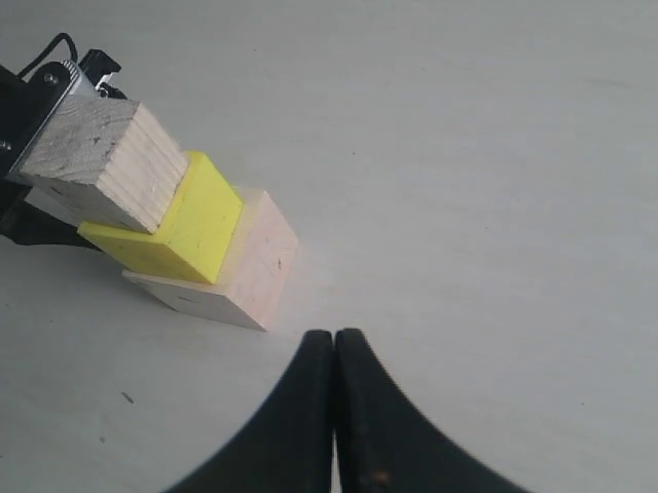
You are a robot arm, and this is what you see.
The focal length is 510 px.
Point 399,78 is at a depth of 47.6 centimetres.
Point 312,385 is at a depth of 8.9 centimetres.
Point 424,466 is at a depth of 6.5 centimetres.
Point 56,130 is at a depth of 25.4 centimetres.
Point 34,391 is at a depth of 41.5 centimetres.
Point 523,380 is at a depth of 32.7 centimetres.
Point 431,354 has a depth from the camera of 34.9 centimetres.
